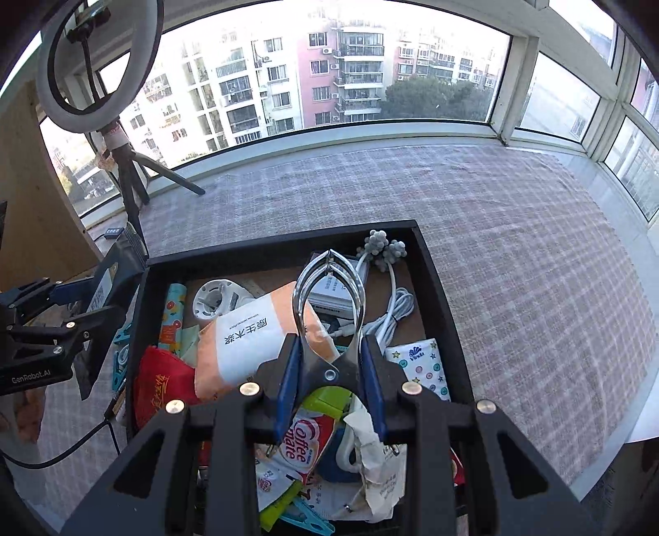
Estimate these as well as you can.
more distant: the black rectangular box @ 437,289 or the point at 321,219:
the point at 321,219
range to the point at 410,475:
0.05 m
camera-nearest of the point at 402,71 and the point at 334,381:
the point at 334,381
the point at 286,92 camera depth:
0.37 m
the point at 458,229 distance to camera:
0.34 m
